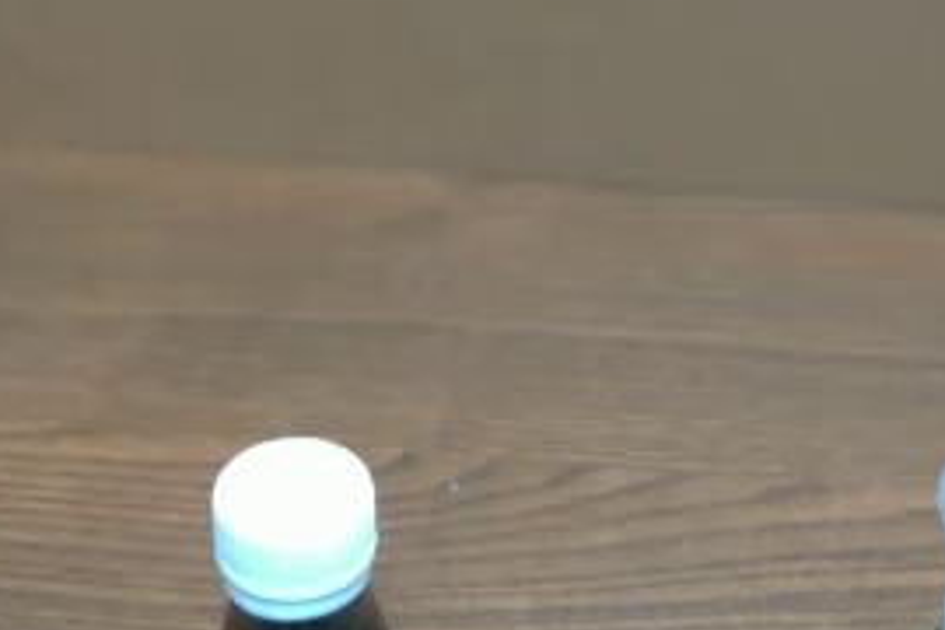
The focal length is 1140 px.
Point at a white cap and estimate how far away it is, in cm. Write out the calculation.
Position in the image: (295, 526)
Endpoints: (295, 439), (295, 617)
Size in the image = 617 − 439 = 178 px
Actual size ≈ 3.3 cm
Distance from the camera = focal length × actual size ÷ size in the image = 1140 × 3.3 ÷ 178 = 21.1 cm
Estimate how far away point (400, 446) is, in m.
0.403
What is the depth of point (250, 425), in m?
0.408
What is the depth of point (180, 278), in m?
0.497
